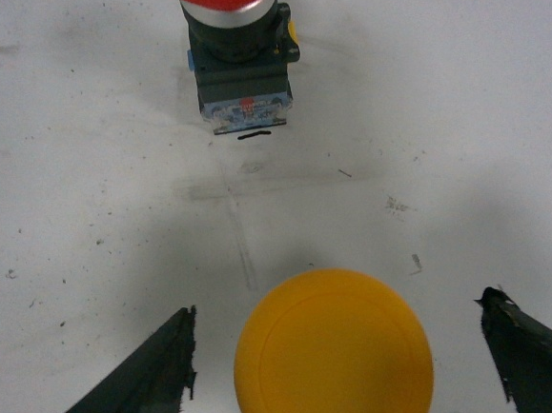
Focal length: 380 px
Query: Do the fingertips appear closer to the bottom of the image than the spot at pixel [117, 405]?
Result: no
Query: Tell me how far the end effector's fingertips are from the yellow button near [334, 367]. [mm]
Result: 29 mm
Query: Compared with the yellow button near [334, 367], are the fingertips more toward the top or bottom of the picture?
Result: top
